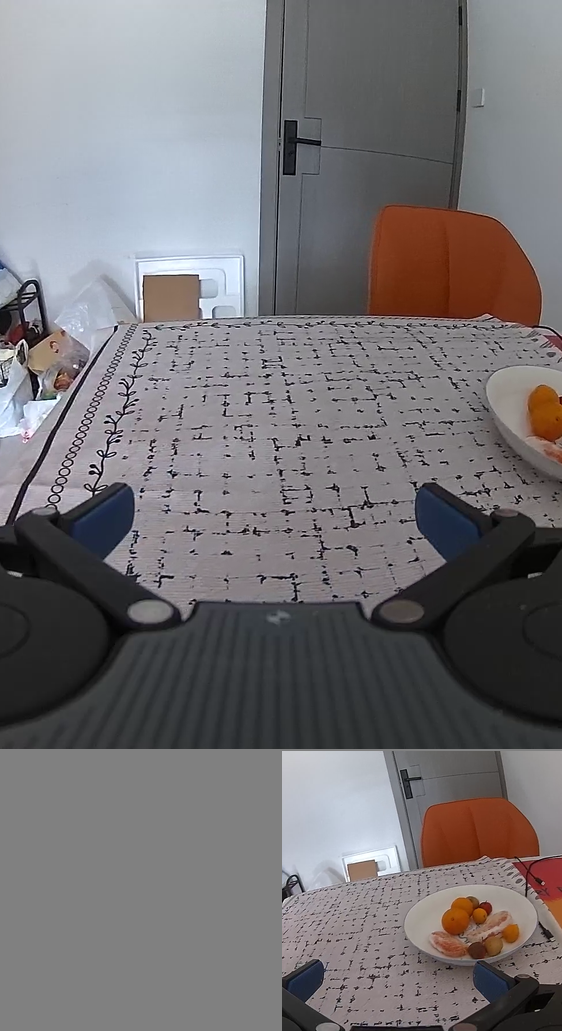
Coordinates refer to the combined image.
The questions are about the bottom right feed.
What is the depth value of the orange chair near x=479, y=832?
Around 90.0 centimeters.
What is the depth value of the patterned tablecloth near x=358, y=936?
Around 40.8 centimeters.
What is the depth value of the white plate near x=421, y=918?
Around 38.6 centimeters.
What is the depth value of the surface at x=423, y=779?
Around 163.9 centimeters.
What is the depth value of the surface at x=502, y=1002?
Around 6.9 centimeters.
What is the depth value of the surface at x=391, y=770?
Around 159.8 centimeters.
